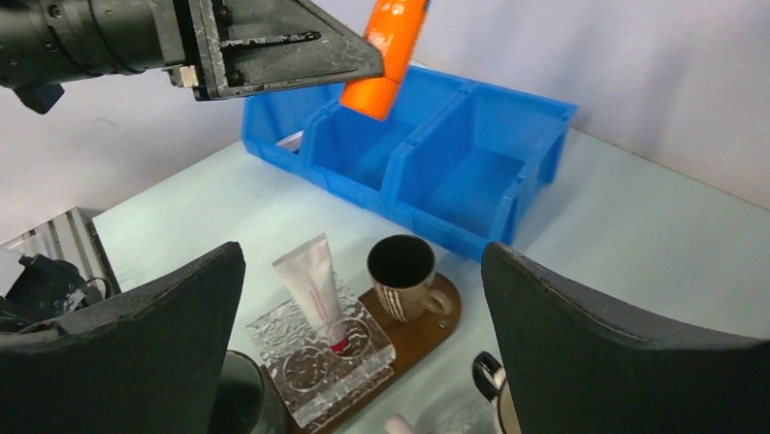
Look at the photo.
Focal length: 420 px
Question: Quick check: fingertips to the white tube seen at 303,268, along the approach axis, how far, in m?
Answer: 0.094 metres.

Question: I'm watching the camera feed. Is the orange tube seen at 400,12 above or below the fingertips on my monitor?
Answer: Above.

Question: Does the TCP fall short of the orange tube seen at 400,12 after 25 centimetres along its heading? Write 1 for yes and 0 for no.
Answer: 0

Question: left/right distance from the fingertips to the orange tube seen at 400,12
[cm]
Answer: Right by 1.9 centimetres.

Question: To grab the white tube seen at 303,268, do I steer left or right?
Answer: Left.

